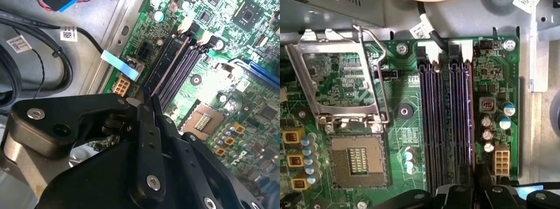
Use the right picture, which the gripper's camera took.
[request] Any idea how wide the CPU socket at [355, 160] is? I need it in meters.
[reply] My estimate is 0.040 m.
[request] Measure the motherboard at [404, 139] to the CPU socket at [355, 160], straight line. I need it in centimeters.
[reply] My estimate is 4.1 cm.
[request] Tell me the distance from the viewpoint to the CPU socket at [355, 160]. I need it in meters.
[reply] Roughly 0.187 m.
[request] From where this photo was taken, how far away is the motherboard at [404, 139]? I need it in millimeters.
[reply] 183 mm or so.
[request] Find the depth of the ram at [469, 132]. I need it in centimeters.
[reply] The camera is 17.1 cm from the ram at [469, 132].
